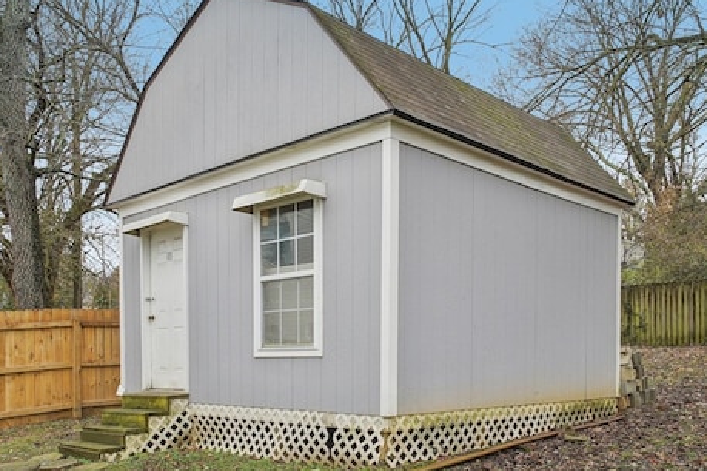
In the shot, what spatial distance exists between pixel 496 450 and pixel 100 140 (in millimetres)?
10560

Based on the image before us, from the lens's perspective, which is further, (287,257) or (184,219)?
(184,219)

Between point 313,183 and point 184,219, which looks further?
point 184,219

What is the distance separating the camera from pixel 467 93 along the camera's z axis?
874 centimetres

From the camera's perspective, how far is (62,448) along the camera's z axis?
25.2ft

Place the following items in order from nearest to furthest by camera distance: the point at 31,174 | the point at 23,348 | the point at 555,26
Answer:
the point at 555,26
the point at 23,348
the point at 31,174

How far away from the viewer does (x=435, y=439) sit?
249 inches

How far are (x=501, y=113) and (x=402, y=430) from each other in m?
4.67

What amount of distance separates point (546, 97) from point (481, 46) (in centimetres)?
1380

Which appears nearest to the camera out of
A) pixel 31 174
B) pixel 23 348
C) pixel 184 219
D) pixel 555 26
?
pixel 555 26

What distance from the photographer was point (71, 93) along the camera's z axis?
13.6 meters

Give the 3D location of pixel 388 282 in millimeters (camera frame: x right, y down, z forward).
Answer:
(302, 399, 5940)

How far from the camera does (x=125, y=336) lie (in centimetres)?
946

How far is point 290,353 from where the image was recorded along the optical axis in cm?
681

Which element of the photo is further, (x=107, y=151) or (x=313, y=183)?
(x=107, y=151)

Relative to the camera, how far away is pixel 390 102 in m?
6.04

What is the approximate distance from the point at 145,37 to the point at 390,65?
10.1 m

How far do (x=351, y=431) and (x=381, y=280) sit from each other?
1391mm

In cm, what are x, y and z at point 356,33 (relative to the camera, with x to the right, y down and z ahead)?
(3, -229, 782)

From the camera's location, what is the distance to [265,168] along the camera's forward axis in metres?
7.39

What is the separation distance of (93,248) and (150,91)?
6280mm

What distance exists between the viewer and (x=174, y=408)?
799 centimetres

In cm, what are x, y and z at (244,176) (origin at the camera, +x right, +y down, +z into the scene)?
(-120, -65, 765)
